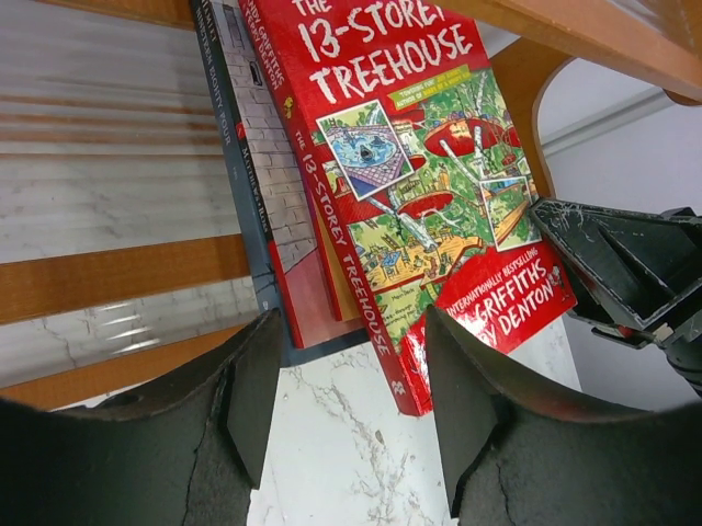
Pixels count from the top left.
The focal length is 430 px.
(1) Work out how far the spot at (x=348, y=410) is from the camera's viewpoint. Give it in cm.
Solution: about 39.5 cm
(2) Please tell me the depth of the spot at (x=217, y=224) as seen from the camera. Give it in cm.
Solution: about 35.5 cm
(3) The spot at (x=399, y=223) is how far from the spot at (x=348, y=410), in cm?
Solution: about 25.5 cm
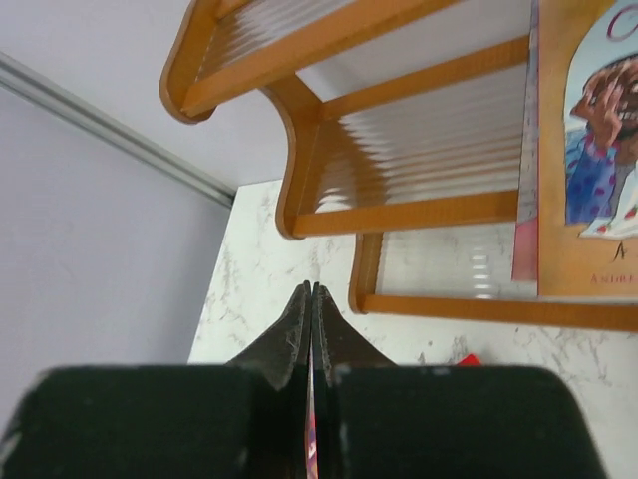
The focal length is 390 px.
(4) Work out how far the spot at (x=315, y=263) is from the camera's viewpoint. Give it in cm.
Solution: about 54.2 cm
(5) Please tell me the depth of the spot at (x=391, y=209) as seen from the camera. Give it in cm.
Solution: about 29.9 cm
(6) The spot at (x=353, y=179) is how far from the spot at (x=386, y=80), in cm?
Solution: about 11.8 cm
